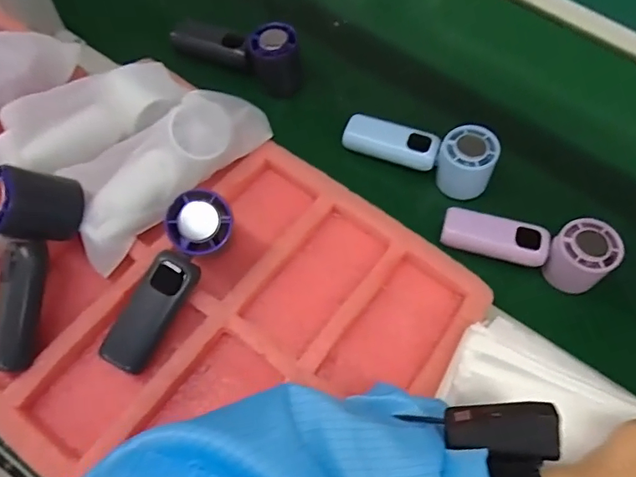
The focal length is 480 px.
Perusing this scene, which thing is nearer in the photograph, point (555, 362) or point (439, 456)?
point (439, 456)

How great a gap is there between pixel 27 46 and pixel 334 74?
0.303 meters

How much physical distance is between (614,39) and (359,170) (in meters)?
0.361

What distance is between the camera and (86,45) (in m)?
0.526

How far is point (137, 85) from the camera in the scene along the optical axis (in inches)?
17.51

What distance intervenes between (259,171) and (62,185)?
170 mm

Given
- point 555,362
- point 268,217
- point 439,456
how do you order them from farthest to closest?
point 268,217 → point 555,362 → point 439,456

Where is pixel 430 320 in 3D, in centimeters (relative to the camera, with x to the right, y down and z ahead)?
(10.0, 7.3, 42.8)

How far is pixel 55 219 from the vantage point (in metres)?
0.377

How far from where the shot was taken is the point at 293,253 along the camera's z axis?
0.435 metres

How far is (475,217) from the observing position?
458mm

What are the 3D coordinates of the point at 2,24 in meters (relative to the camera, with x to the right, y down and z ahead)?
(-0.325, -0.220, 0.495)

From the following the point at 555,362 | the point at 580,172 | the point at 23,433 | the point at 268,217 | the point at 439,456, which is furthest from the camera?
the point at 580,172

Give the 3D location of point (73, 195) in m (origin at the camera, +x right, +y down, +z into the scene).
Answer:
(-0.196, -0.035, 0.386)

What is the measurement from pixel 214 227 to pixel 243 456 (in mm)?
182

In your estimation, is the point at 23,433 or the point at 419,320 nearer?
the point at 23,433

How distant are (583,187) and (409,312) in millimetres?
261

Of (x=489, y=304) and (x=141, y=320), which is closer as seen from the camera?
(x=141, y=320)

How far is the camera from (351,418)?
299 mm

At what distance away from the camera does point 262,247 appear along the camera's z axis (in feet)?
1.470

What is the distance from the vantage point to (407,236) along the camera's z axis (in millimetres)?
440

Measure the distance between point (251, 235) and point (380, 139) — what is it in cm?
16.6

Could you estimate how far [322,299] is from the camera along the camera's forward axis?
0.436 metres
